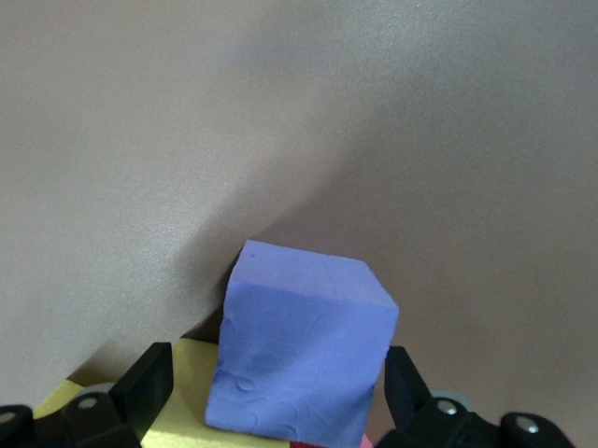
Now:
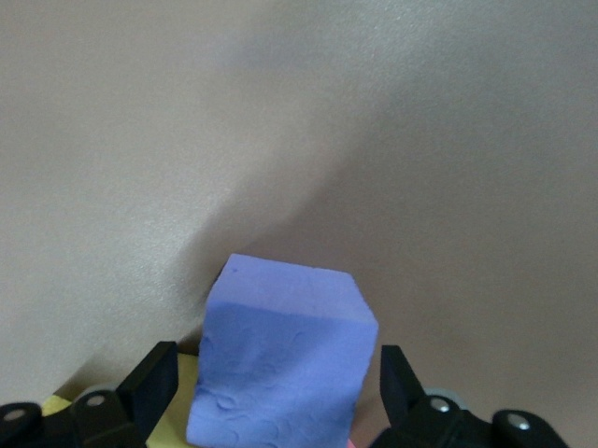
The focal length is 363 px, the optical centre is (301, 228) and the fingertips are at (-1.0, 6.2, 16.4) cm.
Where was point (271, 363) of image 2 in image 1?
[291, 345]
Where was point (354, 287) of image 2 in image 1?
[370, 274]
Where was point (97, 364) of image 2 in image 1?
[111, 349]
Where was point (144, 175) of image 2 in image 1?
[160, 160]
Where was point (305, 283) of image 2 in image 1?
[322, 268]
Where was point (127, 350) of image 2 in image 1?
[140, 336]
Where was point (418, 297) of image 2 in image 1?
[431, 286]
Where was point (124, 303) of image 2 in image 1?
[138, 289]
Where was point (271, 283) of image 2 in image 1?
[289, 268]
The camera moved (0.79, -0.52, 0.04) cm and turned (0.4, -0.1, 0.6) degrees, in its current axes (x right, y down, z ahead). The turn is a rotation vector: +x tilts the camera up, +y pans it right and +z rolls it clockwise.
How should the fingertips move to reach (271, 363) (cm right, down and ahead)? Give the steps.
Same point in image 1: (291, 345)
Lens distortion: small
Without the rotation = (291, 345) rotated by (-0.4, 0.1, -0.6) degrees = (293, 348)
Disparity in x = 293 - 271 = 22 px
Pixels from centre = 293 - 301 = -8 px
Depth = (focal length * move right - pixels from centre * move ahead) / disparity = (363 * 0.79 - (-8) * 0.04) / 22 = (286.77 - (-0.32)) / 22 = 287.09 / 22 = 13.0 cm
Right of the camera = (x - centre x) * depth / focal length = (271 - 301) * 13.0 / 363 = -1.1 cm
Down from the camera = (y - centre y) * depth / focal length = (363 - 228) * 13.0 / 363 = 4.8 cm
From the fingertips = (right, down, depth) - fingertips = (-1.1, 4.8, 13.0) - (-1.0, 6.2, 16.4) = (-0.1, -1.4, -3.4) cm
If I closed now, would that point be between the fingertips? maybe
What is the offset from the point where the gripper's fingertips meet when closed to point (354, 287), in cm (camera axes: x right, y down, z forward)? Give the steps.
Same point in image 1: (370, 274)
Lens distortion: small
Without the rotation = (370, 274) rotated by (-0.4, 0.1, -0.6) degrees = (371, 276)
Disparity in x = 371 - 354 = 17 px
Pixels from centre = 371 - 301 = 70 px
Depth = (focal length * move right - pixels from centre * move ahead) / disparity = (363 * 0.79 - 70 * 0.04) / 17 = (286.77 - 2.8) / 17 = 283.97 / 17 = 16.7 cm
Right of the camera = (x - centre x) * depth / focal length = (354 - 301) * 16.7 / 363 = 2.4 cm
Down from the camera = (y - centre y) * depth / focal length = (287 - 228) * 16.7 / 363 = 2.7 cm
From the fingertips = (right, down, depth) - fingertips = (2.4, 2.7, 16.7) - (-1.0, 6.2, 16.4) = (3.4, -3.5, 0.3) cm
If I closed now, would that point be between the fingertips? no
